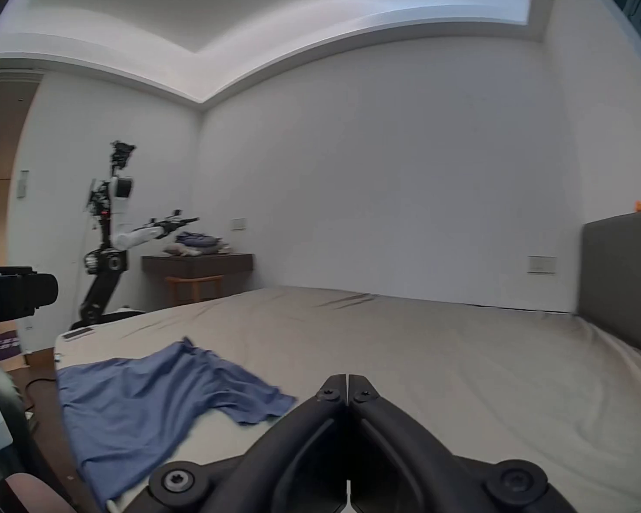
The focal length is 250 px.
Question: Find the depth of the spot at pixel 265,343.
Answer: 748 mm

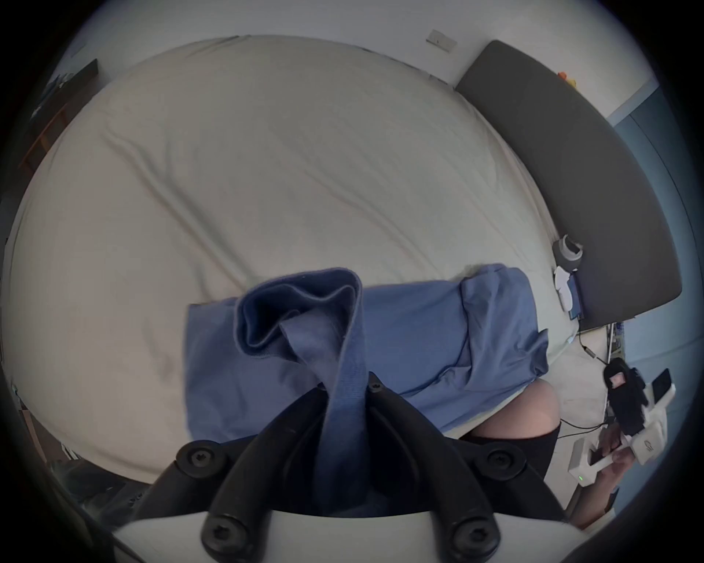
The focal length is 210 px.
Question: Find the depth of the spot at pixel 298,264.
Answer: 186 mm

